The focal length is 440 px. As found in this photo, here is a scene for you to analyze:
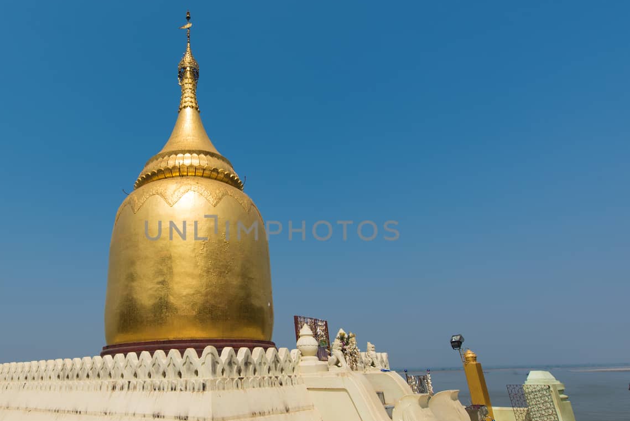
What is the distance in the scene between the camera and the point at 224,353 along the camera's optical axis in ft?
33.6

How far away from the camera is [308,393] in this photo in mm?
12311

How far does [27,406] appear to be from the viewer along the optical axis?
42.5 ft

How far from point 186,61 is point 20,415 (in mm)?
15932

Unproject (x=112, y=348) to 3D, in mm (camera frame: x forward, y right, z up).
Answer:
(14127, -6951, -4716)

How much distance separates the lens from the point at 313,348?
1335 centimetres

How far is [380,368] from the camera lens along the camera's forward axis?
17139mm

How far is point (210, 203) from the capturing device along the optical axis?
15686 mm

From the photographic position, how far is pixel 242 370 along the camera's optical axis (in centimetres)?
1065

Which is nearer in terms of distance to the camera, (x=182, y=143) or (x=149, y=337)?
(x=149, y=337)

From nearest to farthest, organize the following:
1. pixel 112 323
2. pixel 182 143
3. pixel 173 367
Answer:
1. pixel 173 367
2. pixel 112 323
3. pixel 182 143

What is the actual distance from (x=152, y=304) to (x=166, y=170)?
17.9 feet

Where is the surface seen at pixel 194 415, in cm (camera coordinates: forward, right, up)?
(920, -265, -448)

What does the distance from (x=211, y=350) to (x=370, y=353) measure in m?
8.00

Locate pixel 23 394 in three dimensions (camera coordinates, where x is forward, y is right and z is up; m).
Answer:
(13.61, -9.86, -6.20)

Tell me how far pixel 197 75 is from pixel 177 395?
15.5m

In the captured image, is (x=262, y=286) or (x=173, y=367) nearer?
(x=173, y=367)

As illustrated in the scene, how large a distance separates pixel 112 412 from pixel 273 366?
4336mm

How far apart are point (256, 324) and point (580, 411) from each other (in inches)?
2108

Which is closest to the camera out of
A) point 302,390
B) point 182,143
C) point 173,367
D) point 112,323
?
point 173,367

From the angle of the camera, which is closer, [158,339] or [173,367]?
[173,367]

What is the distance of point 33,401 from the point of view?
42.5 feet

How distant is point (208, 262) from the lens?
14.5m
